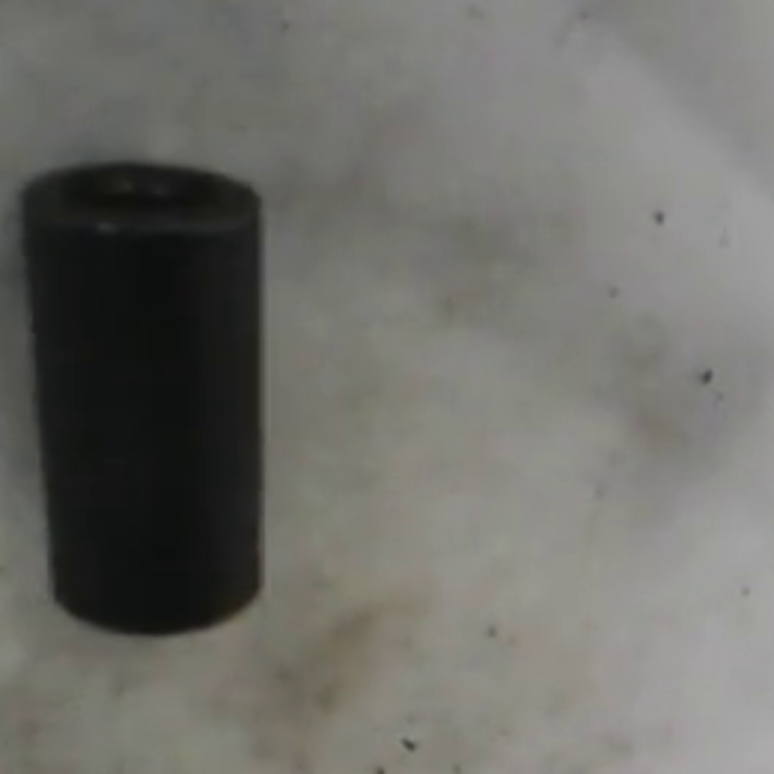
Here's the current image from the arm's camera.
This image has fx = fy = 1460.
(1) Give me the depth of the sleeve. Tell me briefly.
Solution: It's 11.1 cm away.
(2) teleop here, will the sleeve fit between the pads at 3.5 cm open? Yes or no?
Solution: yes
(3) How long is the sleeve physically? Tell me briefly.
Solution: 3.7 cm, roughly.
